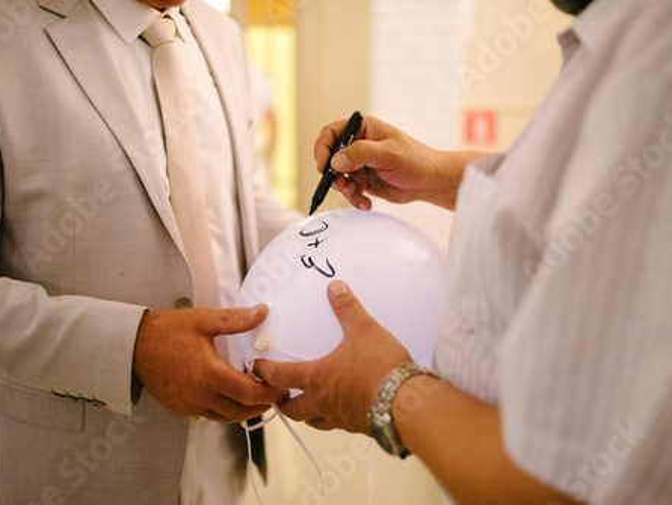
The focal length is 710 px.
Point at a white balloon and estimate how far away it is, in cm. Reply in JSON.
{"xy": [357, 262], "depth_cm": 73.4}
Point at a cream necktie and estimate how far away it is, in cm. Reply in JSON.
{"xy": [184, 162], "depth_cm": 89.6}
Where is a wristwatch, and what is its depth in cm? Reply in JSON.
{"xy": [385, 405], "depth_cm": 61.6}
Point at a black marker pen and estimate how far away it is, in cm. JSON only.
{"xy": [337, 147], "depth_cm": 91.9}
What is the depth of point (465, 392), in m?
0.584
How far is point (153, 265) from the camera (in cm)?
86.5
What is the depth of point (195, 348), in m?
0.771
